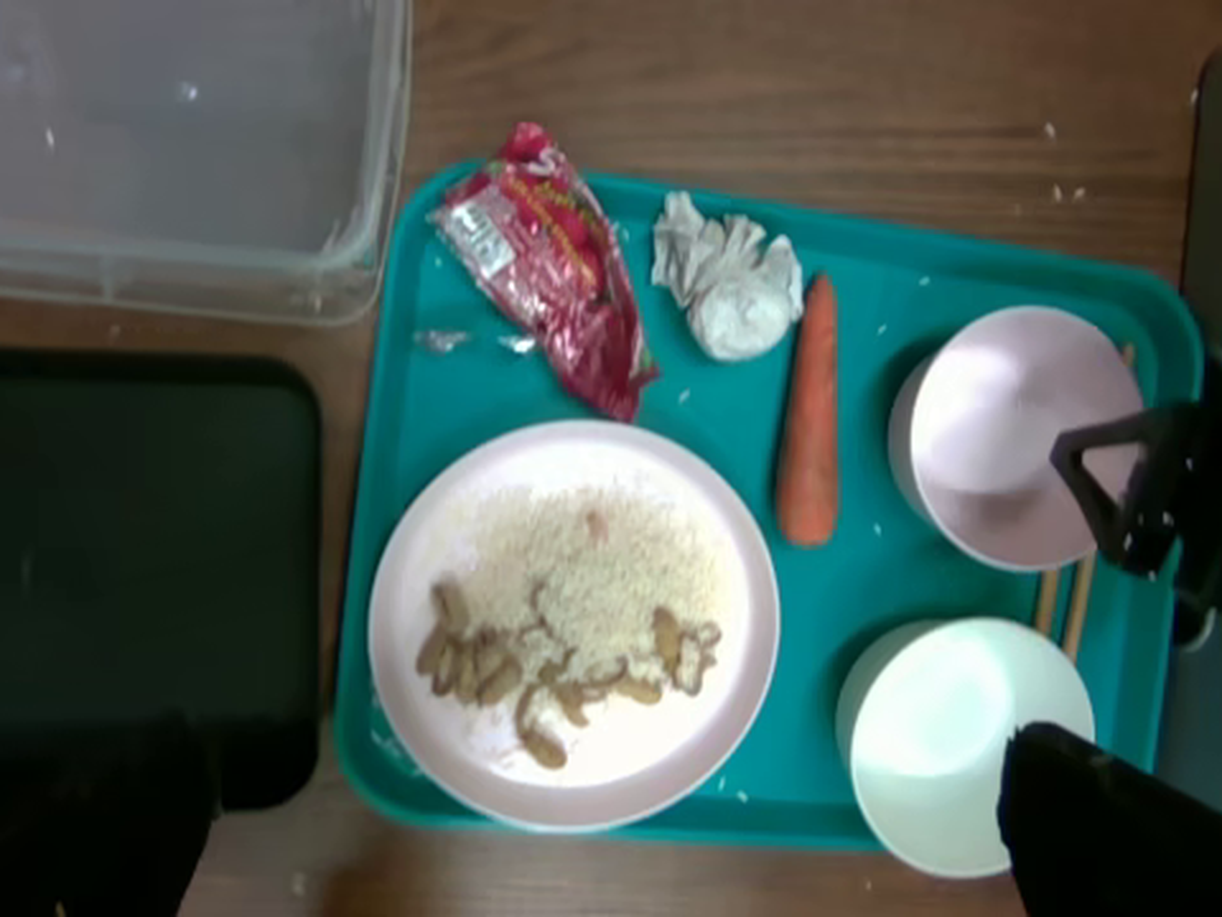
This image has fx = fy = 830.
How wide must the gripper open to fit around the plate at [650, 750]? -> The plate at [650, 750]: about 18.6 cm.
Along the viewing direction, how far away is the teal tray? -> Approximately 41.5 cm.
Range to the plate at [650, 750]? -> 39.1 cm, roughly.
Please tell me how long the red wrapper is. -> It's about 11.8 cm long.
